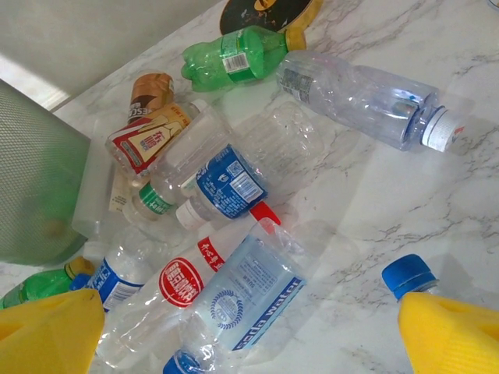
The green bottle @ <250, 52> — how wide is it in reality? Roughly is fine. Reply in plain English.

The estimated width of the green bottle @ <250, 52> is 6 cm.

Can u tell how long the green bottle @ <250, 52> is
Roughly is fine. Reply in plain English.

The object referred to as the green bottle @ <250, 52> is roughly 16 cm long.

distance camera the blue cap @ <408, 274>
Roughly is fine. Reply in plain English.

The blue cap @ <408, 274> has a depth from the camera of 21 cm.

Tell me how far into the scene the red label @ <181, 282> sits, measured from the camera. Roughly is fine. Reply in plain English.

In this image, the depth of the red label @ <181, 282> is roughly 27 cm.

